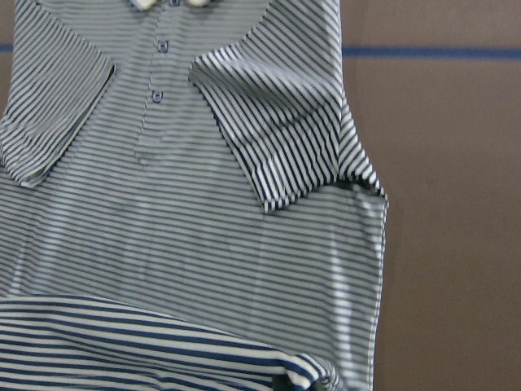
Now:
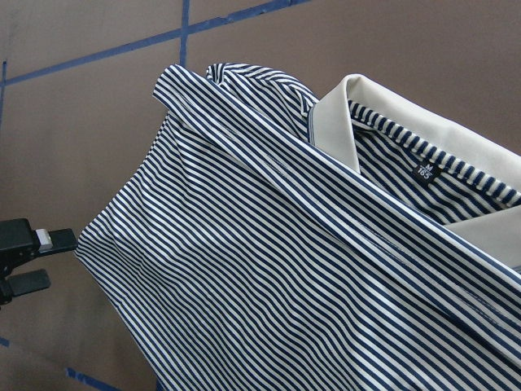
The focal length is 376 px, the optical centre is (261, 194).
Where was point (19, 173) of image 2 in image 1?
out of view
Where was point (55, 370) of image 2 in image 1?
out of view
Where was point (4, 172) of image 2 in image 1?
out of view
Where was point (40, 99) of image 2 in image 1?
out of view
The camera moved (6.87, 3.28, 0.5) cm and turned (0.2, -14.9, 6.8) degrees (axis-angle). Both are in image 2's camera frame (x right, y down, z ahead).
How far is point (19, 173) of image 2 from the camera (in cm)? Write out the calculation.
In image 1: out of view, so can't triangulate
Estimated depth ≈ 54.2 cm
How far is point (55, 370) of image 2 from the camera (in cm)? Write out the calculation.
In image 1: out of view, so can't triangulate
Estimated depth ≈ 46.3 cm
